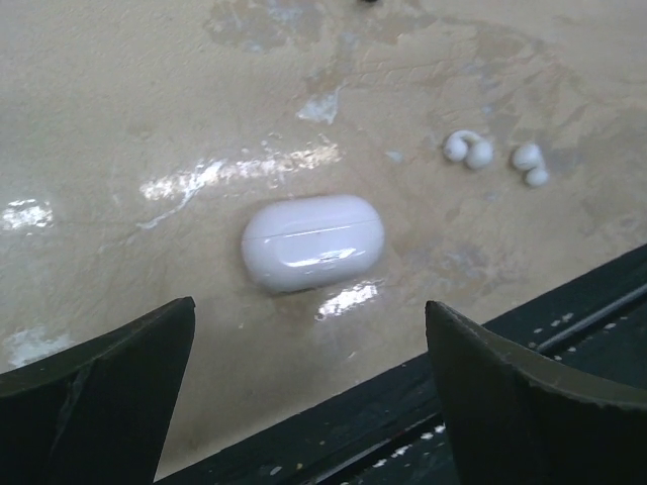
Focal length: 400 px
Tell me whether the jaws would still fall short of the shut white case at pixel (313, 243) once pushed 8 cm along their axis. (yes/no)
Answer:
no
